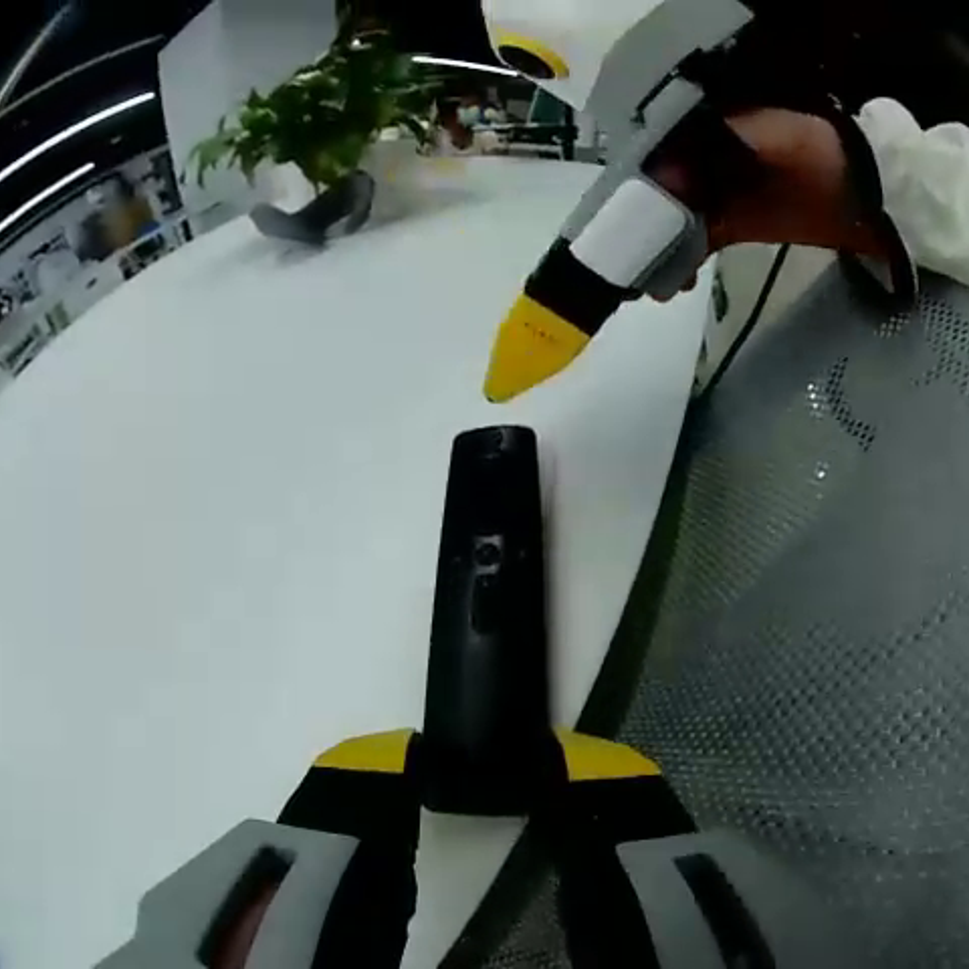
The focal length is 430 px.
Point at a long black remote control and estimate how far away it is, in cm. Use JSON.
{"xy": [489, 731], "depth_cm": 10.4}
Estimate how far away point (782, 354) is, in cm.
16.8
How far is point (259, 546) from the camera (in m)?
0.170
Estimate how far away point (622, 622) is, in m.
0.147
